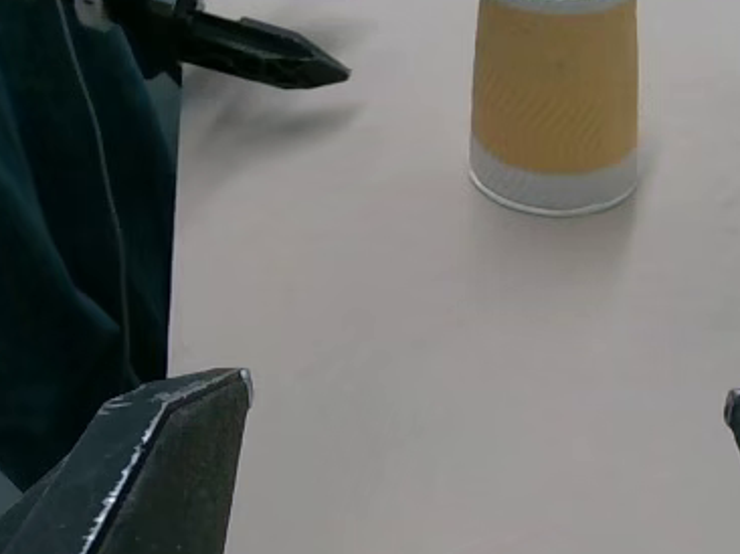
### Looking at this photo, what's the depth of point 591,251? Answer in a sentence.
The depth of point 591,251 is 0.319 metres.

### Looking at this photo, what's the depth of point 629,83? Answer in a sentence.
The depth of point 629,83 is 0.302 metres.

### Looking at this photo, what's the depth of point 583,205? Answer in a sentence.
The depth of point 583,205 is 0.328 metres.

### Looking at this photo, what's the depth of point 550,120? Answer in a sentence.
The depth of point 550,120 is 0.301 metres.

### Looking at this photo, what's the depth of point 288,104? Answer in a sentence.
The depth of point 288,104 is 0.427 metres.

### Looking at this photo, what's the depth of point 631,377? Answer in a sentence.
The depth of point 631,377 is 0.269 metres.

